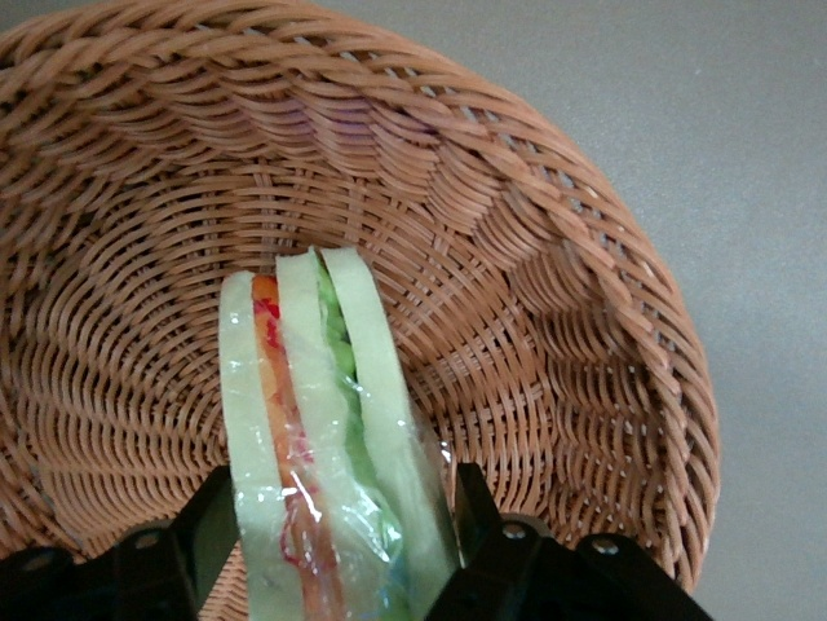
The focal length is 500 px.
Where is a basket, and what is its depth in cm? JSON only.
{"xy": [188, 141], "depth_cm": 16.3}
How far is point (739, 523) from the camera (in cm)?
21.7
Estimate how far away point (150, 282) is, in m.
0.185
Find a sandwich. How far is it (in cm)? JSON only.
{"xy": [343, 516], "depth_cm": 12.1}
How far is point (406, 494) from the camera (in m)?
0.126
